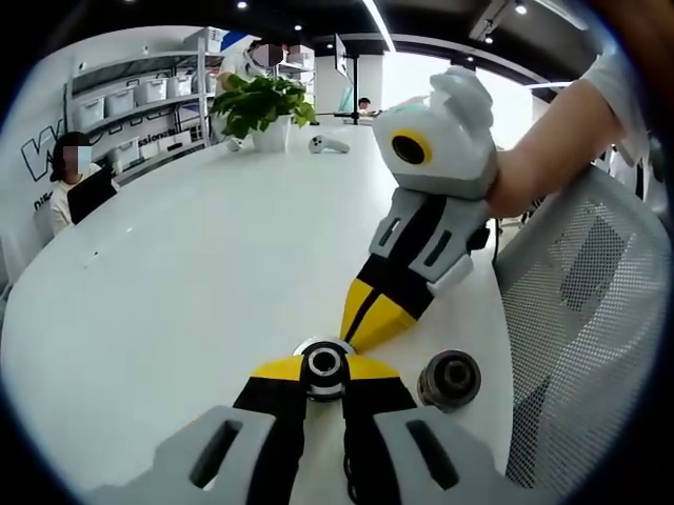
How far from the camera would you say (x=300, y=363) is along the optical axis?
0.098 m

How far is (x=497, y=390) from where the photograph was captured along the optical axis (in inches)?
4.29

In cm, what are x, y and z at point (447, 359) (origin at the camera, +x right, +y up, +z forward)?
(7.3, -6.6, 11.9)

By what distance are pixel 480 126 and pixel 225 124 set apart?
77.1 centimetres

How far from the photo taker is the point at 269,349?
146mm

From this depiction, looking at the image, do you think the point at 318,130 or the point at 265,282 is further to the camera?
the point at 318,130

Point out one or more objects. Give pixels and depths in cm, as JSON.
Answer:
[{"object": "held wheel", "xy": [323, 357], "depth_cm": 12.0}]

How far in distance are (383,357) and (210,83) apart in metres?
2.792

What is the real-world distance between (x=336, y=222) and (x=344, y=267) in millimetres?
90

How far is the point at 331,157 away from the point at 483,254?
0.488 meters

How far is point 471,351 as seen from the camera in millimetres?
140

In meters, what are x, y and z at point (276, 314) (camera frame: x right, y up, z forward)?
(-0.046, -0.047, 0.172)

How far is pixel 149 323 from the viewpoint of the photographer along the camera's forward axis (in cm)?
14.8

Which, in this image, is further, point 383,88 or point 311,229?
point 383,88

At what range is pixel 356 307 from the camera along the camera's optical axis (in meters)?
0.147

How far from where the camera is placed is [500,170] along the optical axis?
0.418 feet

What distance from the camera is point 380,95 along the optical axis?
3995 mm

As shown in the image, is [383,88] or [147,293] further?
[383,88]
